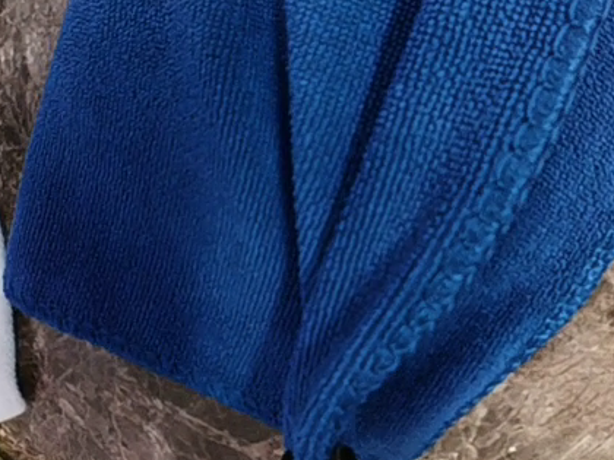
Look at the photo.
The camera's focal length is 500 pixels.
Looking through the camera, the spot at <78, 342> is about 135mm away.
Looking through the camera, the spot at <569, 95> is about 74mm away.
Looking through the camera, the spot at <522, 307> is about 92mm away.
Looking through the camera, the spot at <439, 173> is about 81mm away.
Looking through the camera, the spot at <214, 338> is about 108mm away.
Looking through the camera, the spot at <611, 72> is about 76mm away.
